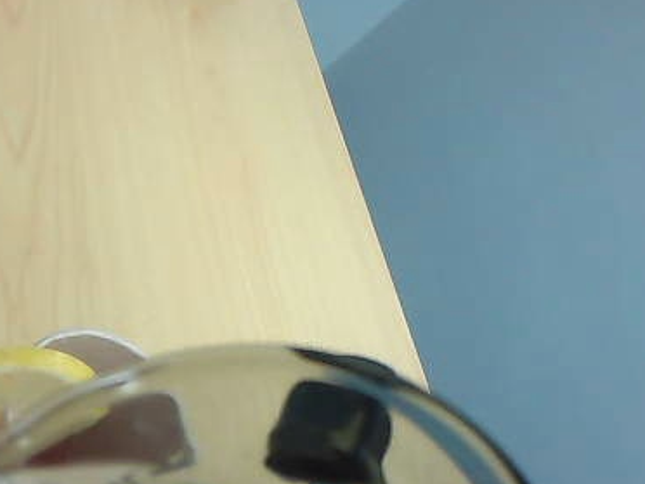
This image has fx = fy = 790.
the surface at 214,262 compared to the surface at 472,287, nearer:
the surface at 214,262
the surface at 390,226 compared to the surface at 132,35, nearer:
the surface at 132,35
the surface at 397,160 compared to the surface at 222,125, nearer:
the surface at 222,125
